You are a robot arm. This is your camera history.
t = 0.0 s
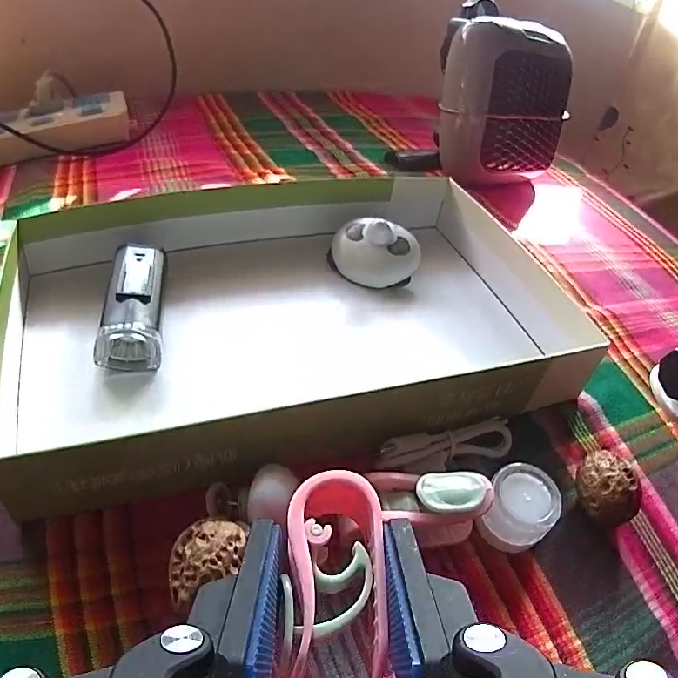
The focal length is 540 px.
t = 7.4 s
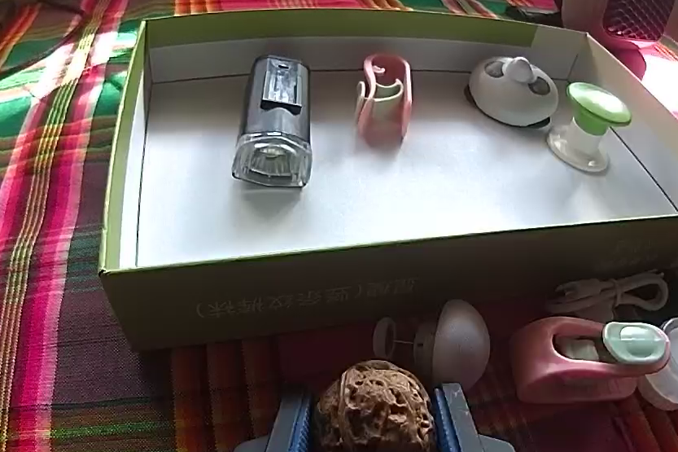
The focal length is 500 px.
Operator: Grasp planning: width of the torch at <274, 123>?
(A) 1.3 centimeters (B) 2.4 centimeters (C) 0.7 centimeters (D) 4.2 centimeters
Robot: (B)
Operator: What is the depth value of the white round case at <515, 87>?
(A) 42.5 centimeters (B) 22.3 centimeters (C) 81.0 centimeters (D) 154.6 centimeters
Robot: (B)
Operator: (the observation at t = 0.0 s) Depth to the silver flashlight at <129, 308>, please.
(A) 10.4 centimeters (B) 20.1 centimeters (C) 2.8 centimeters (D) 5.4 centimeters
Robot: (B)
